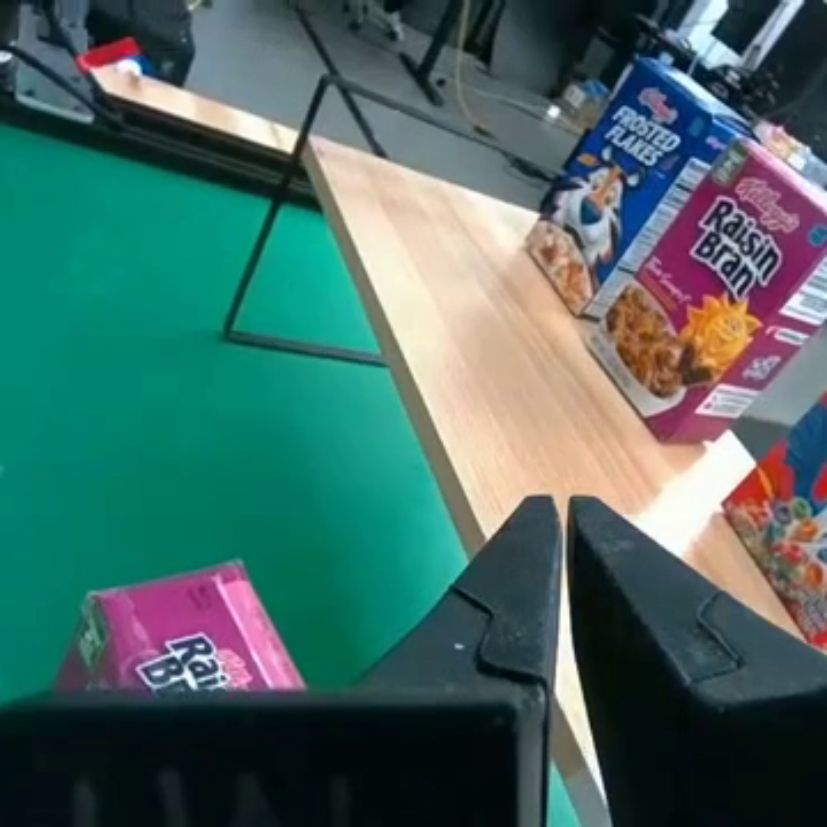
> Hooking the pink Raisin Bran box at pixel (763, 256) and towing it rightward across the picture would take it which way, away from the centre or toward the centre? Return JSON.
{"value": "away from the centre"}
> After mirroring the image left-to-right, is the pink Raisin Bran box at pixel (763, 256) on the right or left side? Return JSON.
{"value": "left"}
